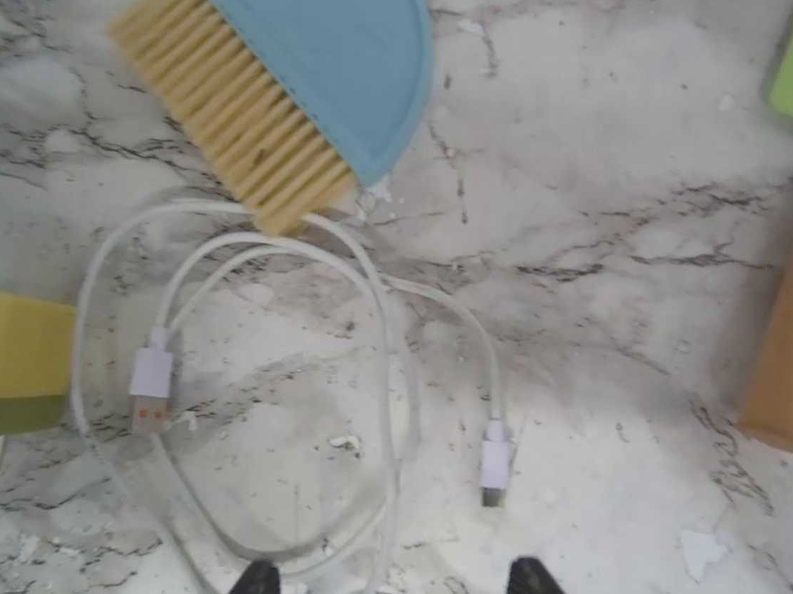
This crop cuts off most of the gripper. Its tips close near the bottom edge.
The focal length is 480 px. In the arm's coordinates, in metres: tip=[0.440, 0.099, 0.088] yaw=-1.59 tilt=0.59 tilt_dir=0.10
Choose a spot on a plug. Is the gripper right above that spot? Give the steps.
Plug: at (152, 377)
Going straight down, the gripper lands at: (400, 497)
Gap right in the picture ≈ -0.089 m
Gap up in the picture ≈ 0.040 m
Picture right, in the arm's axes = (cos(yaw), sin(yaw)) = (cos(-1.59), sin(-1.59)) = (-0.019, -1.000)
Picture up, in the arm's axes = (-sin(yaw), cos(yaw)) = (1.000, -0.019)
Move = gap right * picture right + gap up * picture up = -0.089 * (-0.019, -1.000) + 0.040 * (1.000, -0.019) = (0.042, 0.088) m
New position = tip + move = (0.440, 0.099) + (0.042, 0.088) = (0.482, 0.187) m
Length of the move = sqrt(0.042^2 + 0.088^2) = 0.098 m
Lined up (within 0.02 m)? 0.098 >= 0.02, so no
